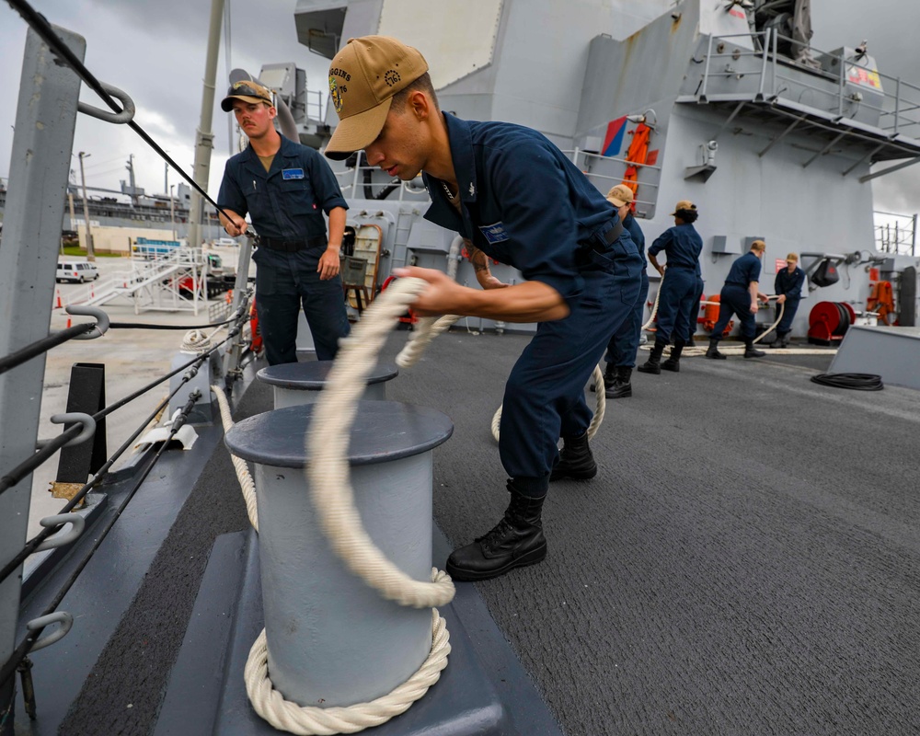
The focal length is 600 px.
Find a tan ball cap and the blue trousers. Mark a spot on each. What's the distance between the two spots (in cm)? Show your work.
Tan ball cap: pixel (368, 88), depth ~ 118.3 cm
Blue trousers: pixel (565, 369), depth ~ 152.0 cm
Gap in the image plane ~ 71.6 cm
Depth gap = 152.0 - 118.3 = 33.7 cm
Total distance = sqrt(gap in the image plane**2 + depth gap**2) = sqrt(71.6**2 + 33.7**2) = 79.1 cm
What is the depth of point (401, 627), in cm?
105.0
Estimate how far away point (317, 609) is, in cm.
100.3
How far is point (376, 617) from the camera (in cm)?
102.3
